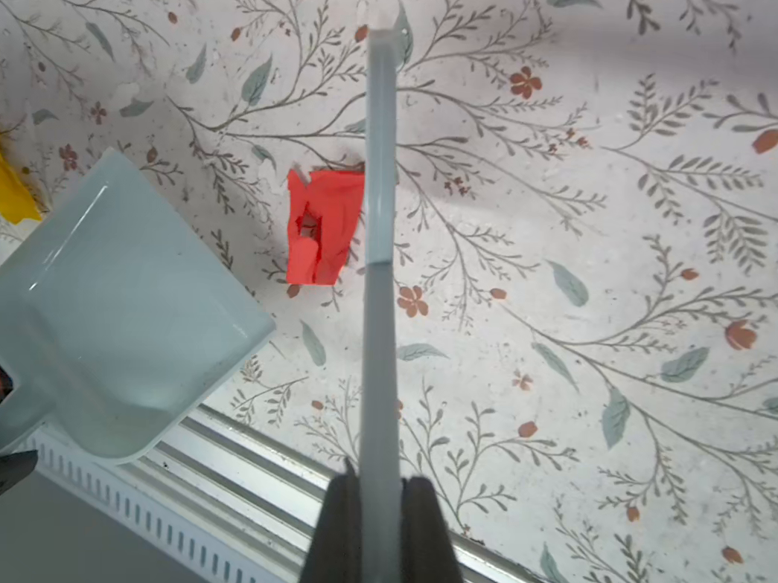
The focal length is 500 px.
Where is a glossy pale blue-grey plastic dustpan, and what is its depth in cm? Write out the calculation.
Pixel: (122, 323)
Endpoints: (1, 265), (159, 436)
Size in the image = √((159 - 1)² + (436 - 265)²) = 233 px
True size ≈ 12.3 cm
Depth = focal length × true size / size in the image = 500 × 12.3 / 233 = 26.4 cm
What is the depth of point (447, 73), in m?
0.255
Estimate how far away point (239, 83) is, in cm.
30.3
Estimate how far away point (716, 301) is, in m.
0.223
